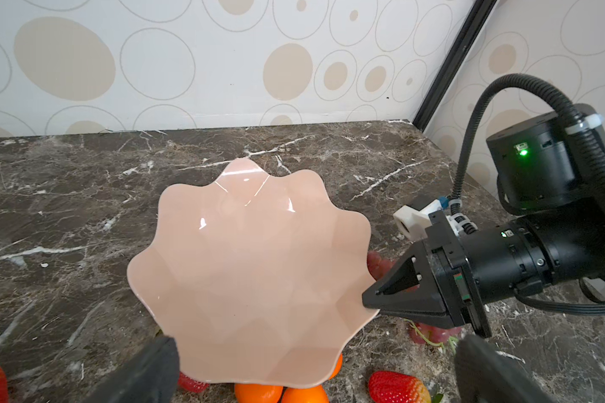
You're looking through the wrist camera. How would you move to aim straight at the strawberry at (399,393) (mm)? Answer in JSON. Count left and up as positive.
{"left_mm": -82, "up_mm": -196}
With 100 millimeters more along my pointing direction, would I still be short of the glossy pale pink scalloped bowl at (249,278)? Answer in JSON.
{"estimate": true}
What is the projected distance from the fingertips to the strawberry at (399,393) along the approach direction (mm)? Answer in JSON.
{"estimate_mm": 99}
